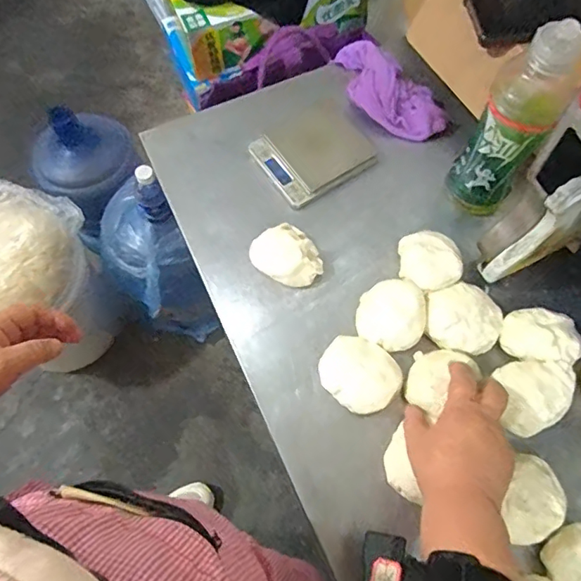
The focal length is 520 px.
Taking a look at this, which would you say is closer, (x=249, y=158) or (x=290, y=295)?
(x=290, y=295)

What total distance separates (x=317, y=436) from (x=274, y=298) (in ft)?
0.501

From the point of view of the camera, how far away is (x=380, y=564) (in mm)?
365

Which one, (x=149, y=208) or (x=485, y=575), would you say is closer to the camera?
(x=485, y=575)

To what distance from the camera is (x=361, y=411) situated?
0.497 meters

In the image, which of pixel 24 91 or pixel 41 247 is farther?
pixel 24 91

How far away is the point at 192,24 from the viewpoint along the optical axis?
90.1 centimetres

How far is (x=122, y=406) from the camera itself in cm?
129.8

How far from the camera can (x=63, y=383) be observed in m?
1.327

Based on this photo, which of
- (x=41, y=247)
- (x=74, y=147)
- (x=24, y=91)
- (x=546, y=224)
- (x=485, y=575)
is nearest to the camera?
(x=485, y=575)

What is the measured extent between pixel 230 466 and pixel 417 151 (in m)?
0.895

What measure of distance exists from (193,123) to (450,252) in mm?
354

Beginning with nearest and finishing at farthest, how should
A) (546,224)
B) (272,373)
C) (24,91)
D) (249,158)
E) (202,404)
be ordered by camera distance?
(546,224), (272,373), (249,158), (202,404), (24,91)

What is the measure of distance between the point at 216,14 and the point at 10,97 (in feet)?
3.915

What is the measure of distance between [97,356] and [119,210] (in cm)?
45.9

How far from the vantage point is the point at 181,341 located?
4.306 ft

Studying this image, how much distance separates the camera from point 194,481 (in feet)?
4.047

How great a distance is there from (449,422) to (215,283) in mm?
284

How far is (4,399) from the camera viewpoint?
1.311 m

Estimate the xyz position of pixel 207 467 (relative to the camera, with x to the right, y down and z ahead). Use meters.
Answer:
(-0.199, 0.426, 1.241)

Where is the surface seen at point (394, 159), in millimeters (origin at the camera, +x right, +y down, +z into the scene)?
(126, -160, 628)

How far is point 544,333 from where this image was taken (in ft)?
1.674

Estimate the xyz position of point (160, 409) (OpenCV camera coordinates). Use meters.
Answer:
(-0.327, 0.297, 1.294)
